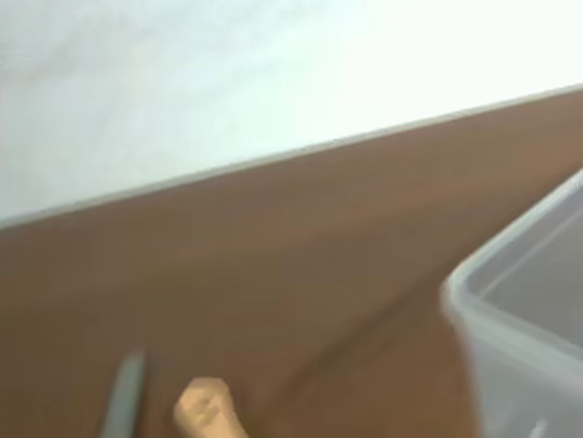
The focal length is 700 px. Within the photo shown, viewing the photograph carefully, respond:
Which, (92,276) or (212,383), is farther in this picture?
(92,276)

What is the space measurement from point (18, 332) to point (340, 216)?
23.6 centimetres

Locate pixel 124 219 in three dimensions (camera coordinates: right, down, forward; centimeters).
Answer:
(-13.6, 0.1, 59.0)

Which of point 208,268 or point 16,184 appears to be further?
point 16,184

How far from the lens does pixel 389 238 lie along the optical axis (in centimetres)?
48.0

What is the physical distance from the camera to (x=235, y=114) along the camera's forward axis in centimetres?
61.4

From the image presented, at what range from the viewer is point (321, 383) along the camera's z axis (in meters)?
0.36

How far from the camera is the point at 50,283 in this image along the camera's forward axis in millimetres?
522

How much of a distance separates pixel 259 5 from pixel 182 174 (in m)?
0.16

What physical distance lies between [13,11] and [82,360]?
28.3cm

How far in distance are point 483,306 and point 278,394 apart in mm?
157

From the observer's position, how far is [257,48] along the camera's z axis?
591 mm

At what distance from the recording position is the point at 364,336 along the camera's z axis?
0.39 m

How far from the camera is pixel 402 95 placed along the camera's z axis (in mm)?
626

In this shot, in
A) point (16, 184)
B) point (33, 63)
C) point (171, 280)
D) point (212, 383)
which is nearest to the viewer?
point (212, 383)

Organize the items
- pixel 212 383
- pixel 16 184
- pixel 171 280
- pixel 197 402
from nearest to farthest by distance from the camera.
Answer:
pixel 197 402, pixel 212 383, pixel 171 280, pixel 16 184

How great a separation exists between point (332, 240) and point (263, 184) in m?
0.12

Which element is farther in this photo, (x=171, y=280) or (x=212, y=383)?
(x=171, y=280)

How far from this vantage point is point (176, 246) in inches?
20.82

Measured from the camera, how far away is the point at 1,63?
571 millimetres

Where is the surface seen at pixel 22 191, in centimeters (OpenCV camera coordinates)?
(-22.9, -2.2, 61.9)

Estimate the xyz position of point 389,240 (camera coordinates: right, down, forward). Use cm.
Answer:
(6.8, 1.5, 47.7)

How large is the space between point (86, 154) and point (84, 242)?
0.09m
